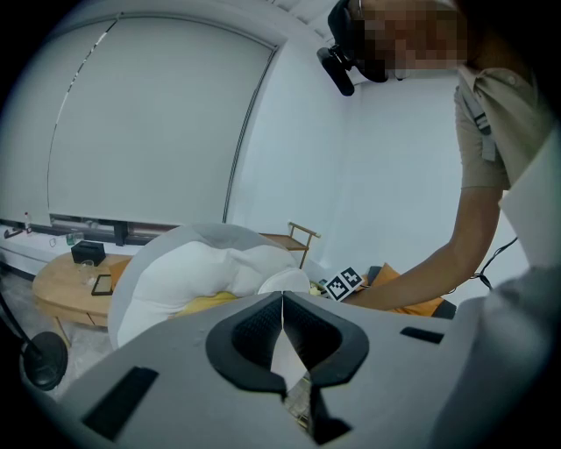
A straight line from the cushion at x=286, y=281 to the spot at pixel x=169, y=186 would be one thousand fifty-one millimetres long.
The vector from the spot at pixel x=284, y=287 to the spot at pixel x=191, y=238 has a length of three hundred thirty-nine millimetres.
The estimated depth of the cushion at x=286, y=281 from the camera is four hundred thirty millimetres.
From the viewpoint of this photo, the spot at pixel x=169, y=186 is eight hundred four millimetres away.
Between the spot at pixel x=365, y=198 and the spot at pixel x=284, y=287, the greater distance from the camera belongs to the spot at pixel x=365, y=198.
